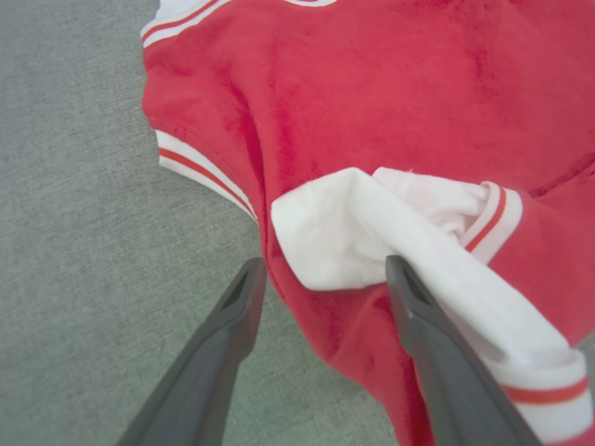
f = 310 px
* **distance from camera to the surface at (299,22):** 0.17m
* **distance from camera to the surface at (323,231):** 0.12m
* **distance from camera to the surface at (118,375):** 0.14m
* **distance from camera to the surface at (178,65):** 0.17m
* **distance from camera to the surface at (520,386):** 0.07m
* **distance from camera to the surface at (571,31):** 0.18m
